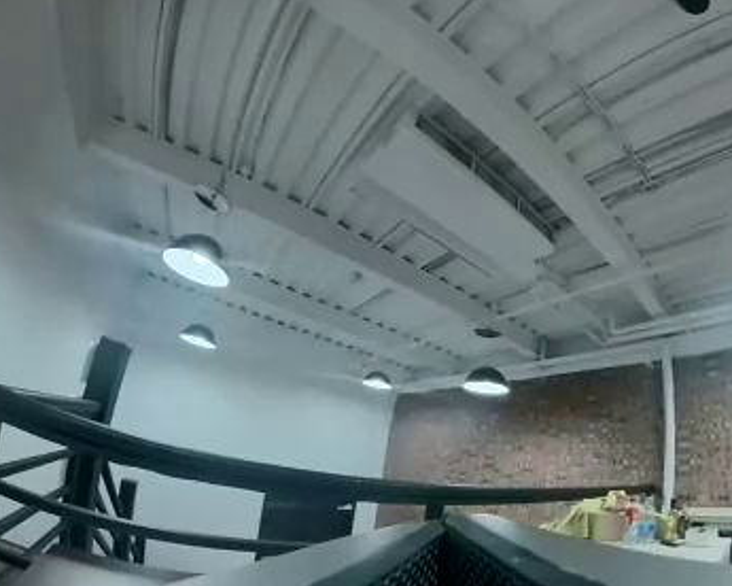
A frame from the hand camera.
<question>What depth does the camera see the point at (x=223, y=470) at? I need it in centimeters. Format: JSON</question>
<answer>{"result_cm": 78.2}</answer>
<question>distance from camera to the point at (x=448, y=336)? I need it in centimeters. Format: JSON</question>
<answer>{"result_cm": 500.3}</answer>
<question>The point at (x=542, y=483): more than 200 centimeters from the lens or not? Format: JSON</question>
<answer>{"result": true}</answer>
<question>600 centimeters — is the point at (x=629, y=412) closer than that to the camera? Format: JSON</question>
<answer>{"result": true}</answer>
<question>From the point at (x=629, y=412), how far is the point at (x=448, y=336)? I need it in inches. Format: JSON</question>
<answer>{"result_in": 114.9}</answer>
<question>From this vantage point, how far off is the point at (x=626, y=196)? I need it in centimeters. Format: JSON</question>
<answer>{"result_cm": 186.0}</answer>
